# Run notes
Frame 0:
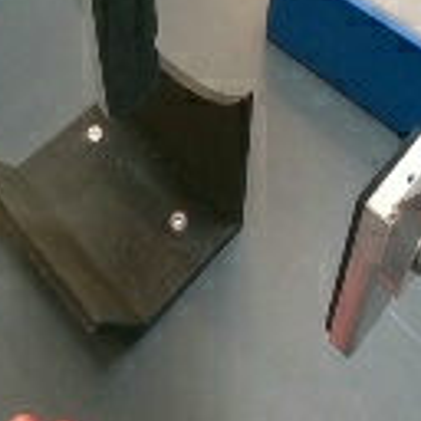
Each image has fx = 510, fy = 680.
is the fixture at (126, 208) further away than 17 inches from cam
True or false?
false
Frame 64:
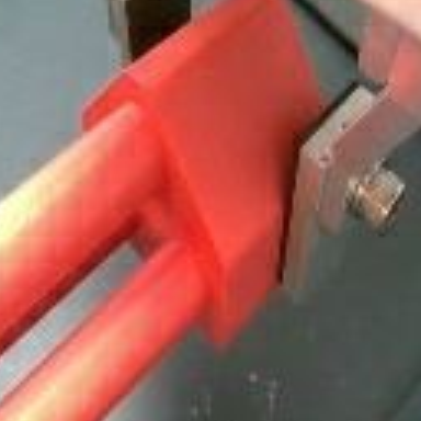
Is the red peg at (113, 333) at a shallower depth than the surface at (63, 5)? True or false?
true
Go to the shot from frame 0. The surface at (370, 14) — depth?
approx. 12.9 inches
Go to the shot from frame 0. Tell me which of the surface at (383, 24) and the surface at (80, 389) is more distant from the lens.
the surface at (383, 24)
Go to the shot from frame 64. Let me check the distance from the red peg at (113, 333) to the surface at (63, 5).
approx. 9.6 inches
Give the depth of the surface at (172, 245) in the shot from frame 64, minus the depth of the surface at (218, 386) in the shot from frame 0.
-5.1 inches
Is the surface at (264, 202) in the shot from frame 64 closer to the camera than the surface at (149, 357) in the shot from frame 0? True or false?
true
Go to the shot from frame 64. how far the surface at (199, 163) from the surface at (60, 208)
approx. 1.2 inches
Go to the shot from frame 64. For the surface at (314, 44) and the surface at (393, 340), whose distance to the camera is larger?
the surface at (314, 44)
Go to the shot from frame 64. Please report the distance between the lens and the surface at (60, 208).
approx. 4.2 inches
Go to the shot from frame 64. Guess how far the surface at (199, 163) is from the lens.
approx. 4.5 inches
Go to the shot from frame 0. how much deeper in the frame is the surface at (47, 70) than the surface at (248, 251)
approx. 3.0 inches
